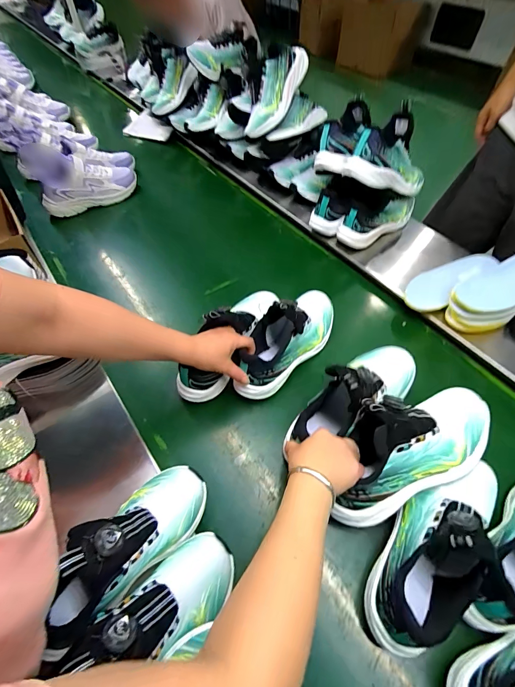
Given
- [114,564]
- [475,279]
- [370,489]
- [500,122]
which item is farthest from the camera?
[500,122]

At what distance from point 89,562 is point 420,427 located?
398 millimetres

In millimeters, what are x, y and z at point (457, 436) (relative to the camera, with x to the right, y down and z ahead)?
(259, 120, 428)

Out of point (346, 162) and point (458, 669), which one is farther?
point (346, 162)

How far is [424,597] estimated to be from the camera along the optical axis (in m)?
0.40

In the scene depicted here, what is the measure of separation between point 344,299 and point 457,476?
43.6cm

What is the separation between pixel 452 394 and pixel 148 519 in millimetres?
427

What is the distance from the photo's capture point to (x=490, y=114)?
2.600 feet

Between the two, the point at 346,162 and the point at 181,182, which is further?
the point at 181,182

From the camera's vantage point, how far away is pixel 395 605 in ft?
1.15

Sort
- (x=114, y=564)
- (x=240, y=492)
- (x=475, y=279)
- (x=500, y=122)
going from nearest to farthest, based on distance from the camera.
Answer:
(x=114, y=564), (x=240, y=492), (x=475, y=279), (x=500, y=122)

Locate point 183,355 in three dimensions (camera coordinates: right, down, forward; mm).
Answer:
(-103, 16, 459)

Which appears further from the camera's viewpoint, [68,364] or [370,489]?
[68,364]

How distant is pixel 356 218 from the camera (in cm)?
72.0

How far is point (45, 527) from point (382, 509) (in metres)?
0.37

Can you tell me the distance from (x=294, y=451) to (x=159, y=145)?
1.18m

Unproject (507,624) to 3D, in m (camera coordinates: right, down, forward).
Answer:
(0.275, 0.309, 0.364)

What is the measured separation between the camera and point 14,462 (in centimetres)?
25.5

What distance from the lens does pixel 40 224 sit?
87.0 cm

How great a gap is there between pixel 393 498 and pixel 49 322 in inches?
17.78

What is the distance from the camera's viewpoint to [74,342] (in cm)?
36.4

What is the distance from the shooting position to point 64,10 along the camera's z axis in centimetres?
145.9

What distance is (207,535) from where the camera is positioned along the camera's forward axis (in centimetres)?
38.9
